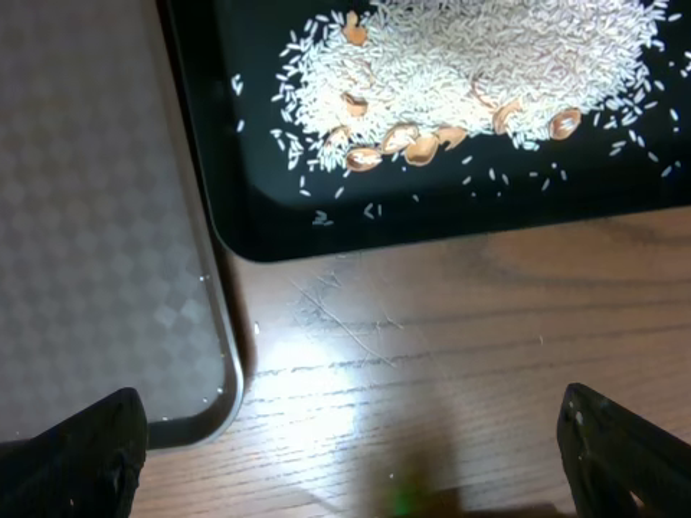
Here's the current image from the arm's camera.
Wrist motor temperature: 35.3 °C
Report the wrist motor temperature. 35.3 °C
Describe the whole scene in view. Two trays rest on a wooden surface, one with a faint checkered pattern on the left and a black one at the top. The black tray holds a pile of white, rice-like grains with several brown, shell-like pieces among them. Two dark gripper fingers reach in from the lower corners, and light reflects off the wood between them.
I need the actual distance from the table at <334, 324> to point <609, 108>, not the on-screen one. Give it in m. 0.190 m
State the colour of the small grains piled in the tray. White
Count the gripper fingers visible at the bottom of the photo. Two
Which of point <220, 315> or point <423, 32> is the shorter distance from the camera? point <423, 32>
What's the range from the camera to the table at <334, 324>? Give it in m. 0.279 m
